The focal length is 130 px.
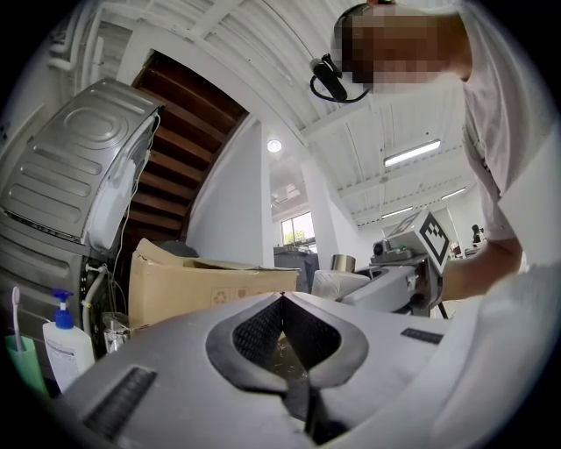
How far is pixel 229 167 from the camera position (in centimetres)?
147.9

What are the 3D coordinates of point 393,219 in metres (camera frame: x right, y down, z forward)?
(4.634, -0.174, 4.523)

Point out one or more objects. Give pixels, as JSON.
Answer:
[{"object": "washing machine", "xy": [78, 176]}]

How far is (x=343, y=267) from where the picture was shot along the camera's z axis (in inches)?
5.41

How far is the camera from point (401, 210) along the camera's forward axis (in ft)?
11.714

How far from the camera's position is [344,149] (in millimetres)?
1976

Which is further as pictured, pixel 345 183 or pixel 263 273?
pixel 345 183

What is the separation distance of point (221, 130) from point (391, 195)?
14.997ft

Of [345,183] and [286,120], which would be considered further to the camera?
[345,183]

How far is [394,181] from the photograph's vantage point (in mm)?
2747

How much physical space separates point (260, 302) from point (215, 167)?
2.179m

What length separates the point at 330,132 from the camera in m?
1.545

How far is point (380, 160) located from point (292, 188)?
2104 millimetres

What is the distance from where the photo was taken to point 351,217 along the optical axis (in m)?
4.275

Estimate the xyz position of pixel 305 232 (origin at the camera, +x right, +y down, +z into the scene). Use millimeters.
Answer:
(743, 275, 3989)

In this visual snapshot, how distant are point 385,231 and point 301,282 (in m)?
5.543

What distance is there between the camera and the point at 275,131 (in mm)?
1416

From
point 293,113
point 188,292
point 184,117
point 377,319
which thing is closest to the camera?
point 377,319
